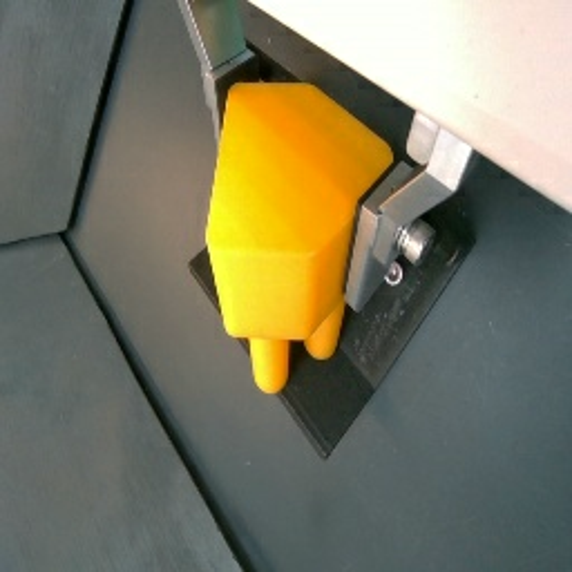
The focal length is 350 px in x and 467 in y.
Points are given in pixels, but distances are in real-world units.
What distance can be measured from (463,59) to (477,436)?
0.156 m

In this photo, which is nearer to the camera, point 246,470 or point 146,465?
point 246,470

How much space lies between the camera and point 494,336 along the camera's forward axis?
0.548 ft

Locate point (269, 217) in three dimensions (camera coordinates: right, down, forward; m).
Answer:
(-0.003, -0.016, 0.108)

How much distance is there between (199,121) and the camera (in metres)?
0.254

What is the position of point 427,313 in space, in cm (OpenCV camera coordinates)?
(7.8, 1.1, 18.2)

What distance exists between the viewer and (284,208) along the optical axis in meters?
0.110

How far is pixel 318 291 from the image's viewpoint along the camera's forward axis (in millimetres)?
116

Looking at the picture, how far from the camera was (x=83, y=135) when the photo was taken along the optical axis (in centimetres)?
31.3

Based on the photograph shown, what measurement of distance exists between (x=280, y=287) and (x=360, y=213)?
3.1 cm

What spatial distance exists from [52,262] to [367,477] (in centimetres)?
33.1

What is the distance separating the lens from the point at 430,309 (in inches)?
6.97

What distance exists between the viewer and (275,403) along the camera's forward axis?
0.238 metres

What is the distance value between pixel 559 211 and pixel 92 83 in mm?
336

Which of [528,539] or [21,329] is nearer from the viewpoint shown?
[528,539]

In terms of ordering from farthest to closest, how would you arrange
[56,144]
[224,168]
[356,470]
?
[56,144] > [356,470] > [224,168]

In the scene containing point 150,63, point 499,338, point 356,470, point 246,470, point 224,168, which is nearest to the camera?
point 224,168

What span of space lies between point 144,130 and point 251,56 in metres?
0.175

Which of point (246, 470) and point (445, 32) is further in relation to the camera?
point (246, 470)

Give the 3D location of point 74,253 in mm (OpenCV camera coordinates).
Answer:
(-210, -25, 355)

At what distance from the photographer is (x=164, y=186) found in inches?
10.98

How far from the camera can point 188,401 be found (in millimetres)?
283

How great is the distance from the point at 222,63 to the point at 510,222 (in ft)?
0.457
